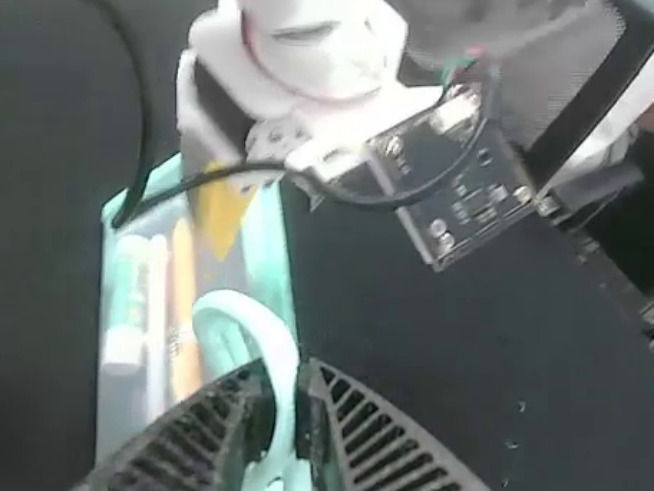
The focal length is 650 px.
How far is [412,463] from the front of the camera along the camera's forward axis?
9.9 centimetres

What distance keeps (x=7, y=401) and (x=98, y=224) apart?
12.2 centimetres

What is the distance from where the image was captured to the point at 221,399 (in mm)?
117

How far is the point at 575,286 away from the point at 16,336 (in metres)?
0.41

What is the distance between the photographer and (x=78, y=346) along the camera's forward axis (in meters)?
0.37

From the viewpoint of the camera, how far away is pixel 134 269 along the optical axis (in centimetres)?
39.5

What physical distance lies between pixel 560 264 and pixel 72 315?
380 millimetres

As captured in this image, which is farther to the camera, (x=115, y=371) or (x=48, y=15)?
(x=48, y=15)

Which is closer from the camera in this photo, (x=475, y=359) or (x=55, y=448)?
(x=55, y=448)

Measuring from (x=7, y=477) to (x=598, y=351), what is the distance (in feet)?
1.36

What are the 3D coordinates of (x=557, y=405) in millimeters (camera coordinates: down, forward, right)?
(114, 461, 164)

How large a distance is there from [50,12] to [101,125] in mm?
113

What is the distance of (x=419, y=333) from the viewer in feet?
1.48

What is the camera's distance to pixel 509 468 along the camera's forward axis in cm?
41.8

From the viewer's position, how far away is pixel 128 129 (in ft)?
1.52

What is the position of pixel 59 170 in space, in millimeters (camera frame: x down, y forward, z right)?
(-49, 426, -173)

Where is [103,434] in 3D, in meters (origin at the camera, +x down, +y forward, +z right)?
(0.100, 0.346, -0.119)

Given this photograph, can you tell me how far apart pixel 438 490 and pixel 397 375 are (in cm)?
33.9

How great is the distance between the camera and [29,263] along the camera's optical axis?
1.256ft

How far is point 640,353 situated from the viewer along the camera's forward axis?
1.707 feet
